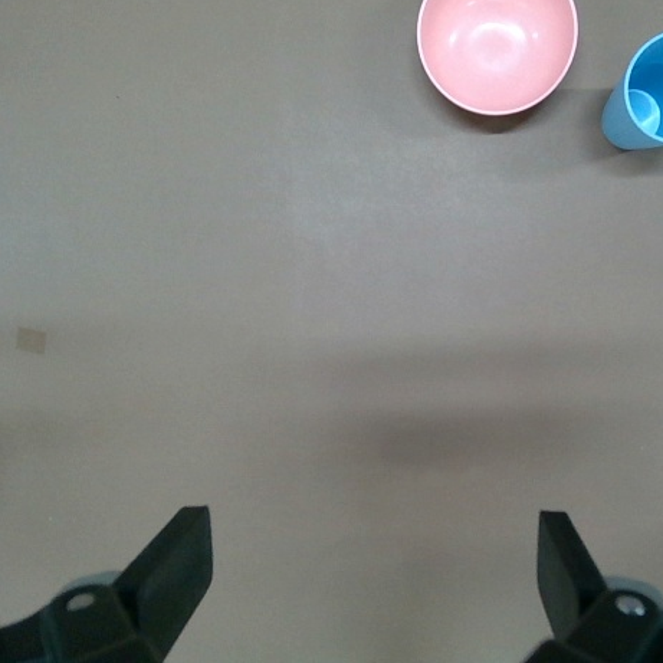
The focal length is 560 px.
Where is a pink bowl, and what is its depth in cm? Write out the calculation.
Pixel: (496, 40)
Endpoints: (417, 44), (577, 44)
Span in the image = 577 - 417 = 160 px
Real span ~ 13.6 cm
Distance = focal length * real span / span in the image = 560 * 13.6 / 160 = 47.6 cm
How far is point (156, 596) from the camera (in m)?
0.118
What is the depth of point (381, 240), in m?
0.542
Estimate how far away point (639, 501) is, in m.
0.563
